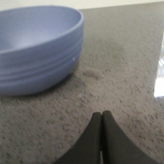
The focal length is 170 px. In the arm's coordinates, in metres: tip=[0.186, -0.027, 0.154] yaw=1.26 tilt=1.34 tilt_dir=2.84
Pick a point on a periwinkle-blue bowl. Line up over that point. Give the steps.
Periwinkle-blue bowl: at (33, 47)
Going straight down, the gripper lands at: (108, 153)
Error right in the picture ~ -0.051 m
Error up in the picture ~ 0.049 m
Picture right, in the arm's axes = (cos(yaw), sin(yaw)) = (cos(1.26), sin(1.26)) = (0.306, 0.952)
Picture up, in the arm's axes = (-sin(yaw), cos(yaw)) = (-0.952, 0.306)
Move = error right * picture right + error up * picture up = -0.051 * (0.306, 0.952) + 0.049 * (-0.952, 0.306) = (-0.062, -0.034) m
New position = tip + move = (0.186, -0.027) + (-0.062, -0.034) = (0.124, -0.061) m
Distance to move = sqrt((-0.062)**2 + (-0.034)**2) = 0.071 m
Already lined up (within 0.02 m)? 0.071 >= 0.02, so no
